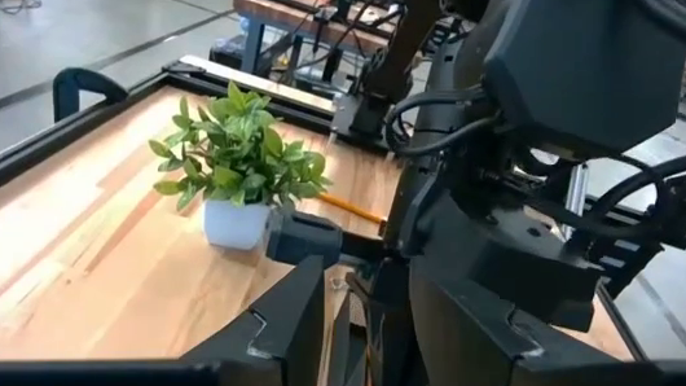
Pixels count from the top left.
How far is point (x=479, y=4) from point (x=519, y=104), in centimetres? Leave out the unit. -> 9.8
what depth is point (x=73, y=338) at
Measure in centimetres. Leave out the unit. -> 30.7
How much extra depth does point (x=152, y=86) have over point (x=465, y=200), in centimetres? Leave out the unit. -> 48.4
